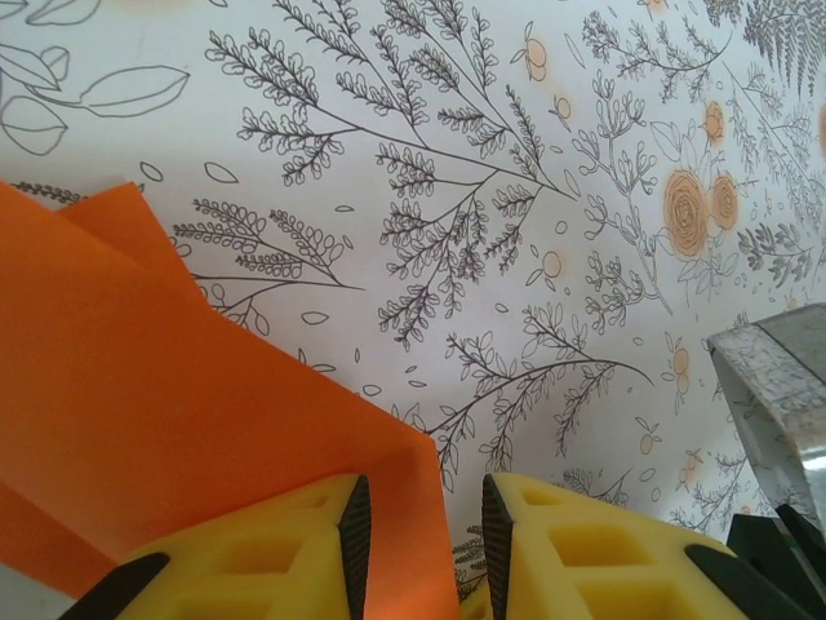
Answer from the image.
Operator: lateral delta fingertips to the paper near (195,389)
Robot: 3.6 cm to the left
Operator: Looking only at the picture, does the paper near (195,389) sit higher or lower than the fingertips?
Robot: higher
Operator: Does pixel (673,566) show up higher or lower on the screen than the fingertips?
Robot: lower
